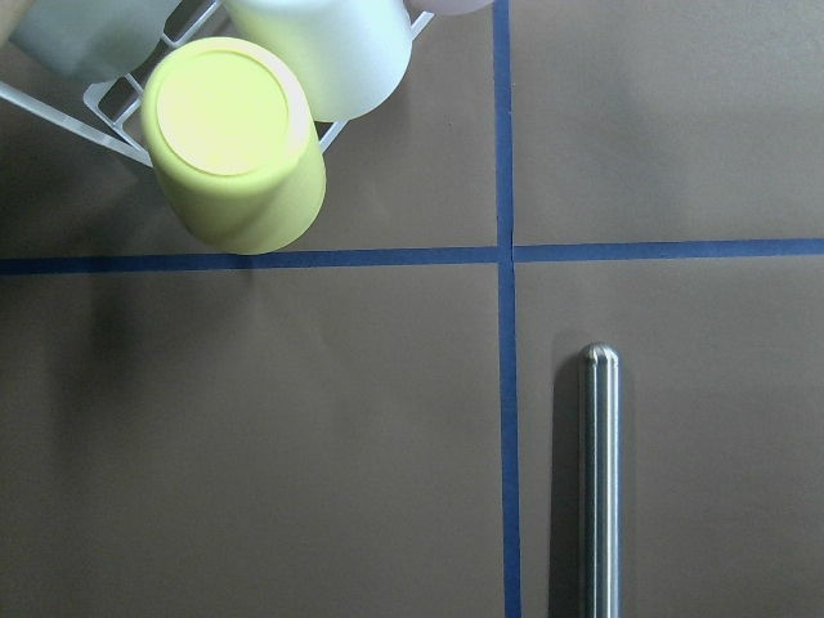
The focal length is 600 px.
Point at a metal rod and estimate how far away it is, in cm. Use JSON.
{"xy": [599, 359], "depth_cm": 33.7}
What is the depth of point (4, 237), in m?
0.367
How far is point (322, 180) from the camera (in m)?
0.265
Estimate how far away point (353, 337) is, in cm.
35.9
